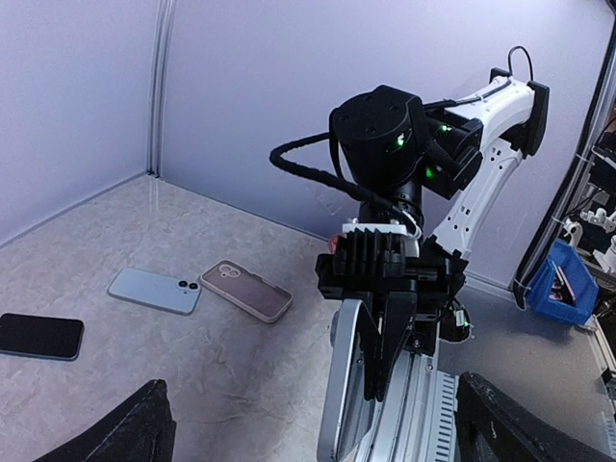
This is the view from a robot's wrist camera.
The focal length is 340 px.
> how far away is point (417, 105) from the camera in this shot
Measure in mm. Roughly is fine. Number only.
233
> From where this photo was taken, how far away is point (500, 374)? Measure in mm. Roughly is fine. Number only.
478
> What's the depth of point (131, 218) in this frame? Measure in mm. Roughly is fine. Number only.
663
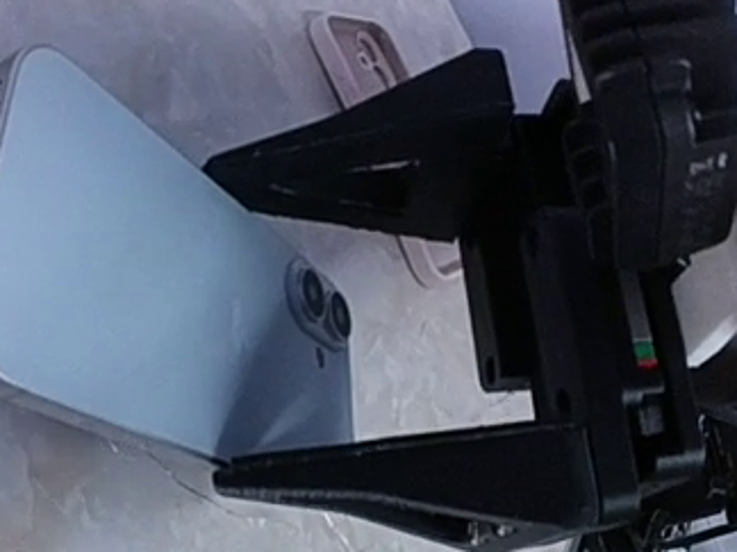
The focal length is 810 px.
> how far away is point (381, 491) from the camera in this shot
Measure in mm. Roughly is fine. Number only.
161
> From where this photo was taken, how far away is point (644, 410)? Measure in mm. Roughly is fine. Number only.
160
> What's the depth of point (599, 341) in this frame? Measure in mm. Roughly is fine. Number only.
162
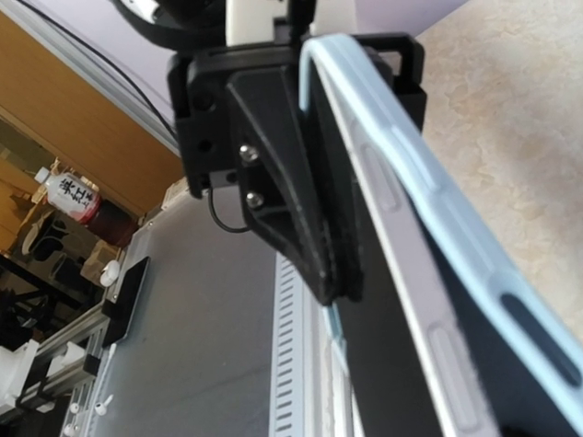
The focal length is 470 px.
> how far away is point (66, 324) from the camera in this shot
Measure in mm. Roughly is fine. Number only.
3261
> From where this photo was taken, how far away is point (30, 247)? Measure in mm. Roughly is fine. Number only.
2955
> What's the depth of point (78, 162) in this frame? Measure in mm. Roughly is fine. Number only.
1540
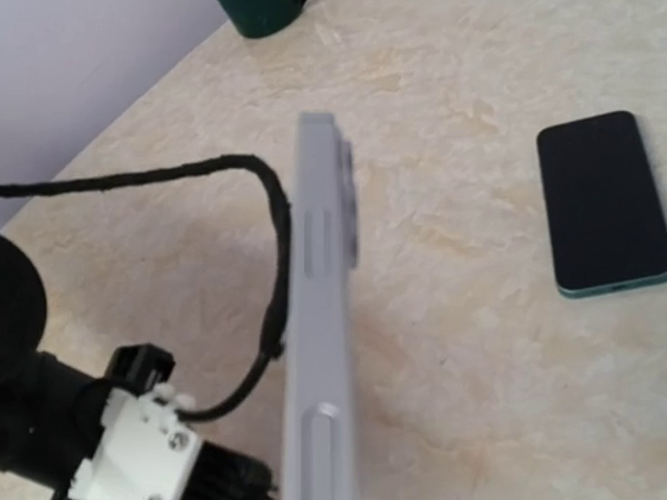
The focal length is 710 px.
> how far away is point (550, 243) from the camera in this shot
Measure in mm. Roughly is fine. Number only.
426
> From where this photo was taken, how far away is point (571, 192)? Measure in mm. Roughly is fine. Number only.
445
> What's the depth of point (450, 142) in this frame? Measure in mm. Roughly is fine. Number only.
538
